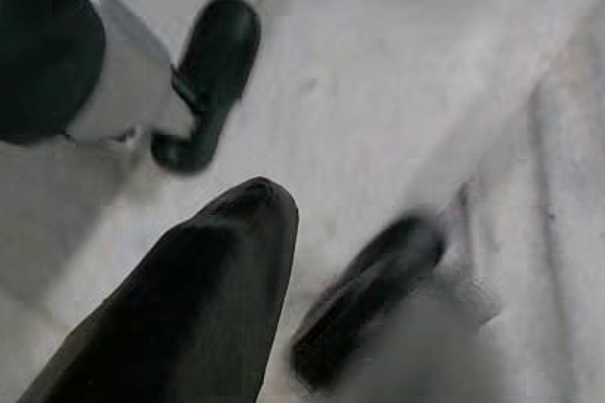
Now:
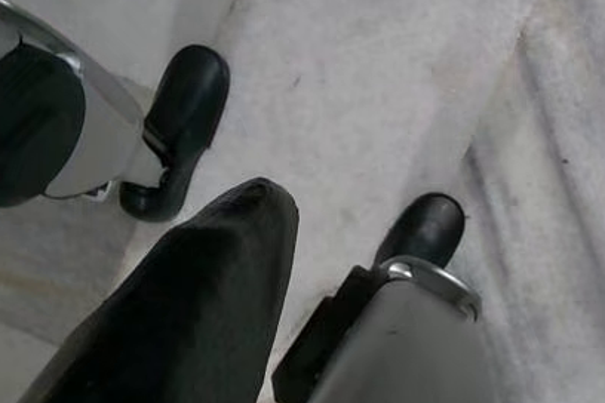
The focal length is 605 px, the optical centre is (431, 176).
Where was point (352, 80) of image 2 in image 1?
[363, 97]
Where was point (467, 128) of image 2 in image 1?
[465, 166]
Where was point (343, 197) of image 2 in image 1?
[330, 208]
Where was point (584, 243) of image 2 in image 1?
[554, 300]
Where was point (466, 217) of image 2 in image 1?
[444, 252]
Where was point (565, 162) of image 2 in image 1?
[552, 217]
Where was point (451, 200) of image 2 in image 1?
[433, 233]
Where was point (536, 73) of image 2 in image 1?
[541, 127]
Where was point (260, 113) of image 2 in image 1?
[266, 109]
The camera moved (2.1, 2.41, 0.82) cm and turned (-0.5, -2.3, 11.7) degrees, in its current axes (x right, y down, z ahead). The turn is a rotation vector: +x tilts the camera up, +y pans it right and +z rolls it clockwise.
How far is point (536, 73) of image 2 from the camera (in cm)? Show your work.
Match in image 1: (541, 127)
Lens distortion: small
Corrected for the turn = (541, 127) rotated by (0.5, 2.3, -11.7) degrees = (553, 97)
Disparity in y = 97 - 73 = 24 px
Pixels from centre = 97 - 176 = -79 px
Depth = (focal length * move down - pixels from centre * move ahead) / disparity = (605 * 2.41 - (-79) * 0.82) / 24 = (1458.05 - (-64.78)) / 24 = 1522.83 / 24 = 63.5 cm
